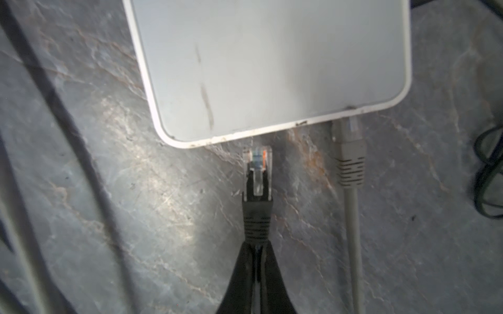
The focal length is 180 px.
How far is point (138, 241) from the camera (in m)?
0.095
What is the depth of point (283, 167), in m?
0.096
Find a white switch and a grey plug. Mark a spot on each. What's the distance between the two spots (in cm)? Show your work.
White switch: at (271, 68), depth ≈ 6.7 cm
Grey plug: at (350, 152), depth ≈ 8.3 cm
Difference across the image ≈ 4.9 cm
Depth difference = 8.3 - 6.7 = 1.6 cm
Distance = √(difference across the image² + depth difference²) = √(4.9² + 1.6²) = 5.2 cm
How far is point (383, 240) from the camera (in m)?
0.107
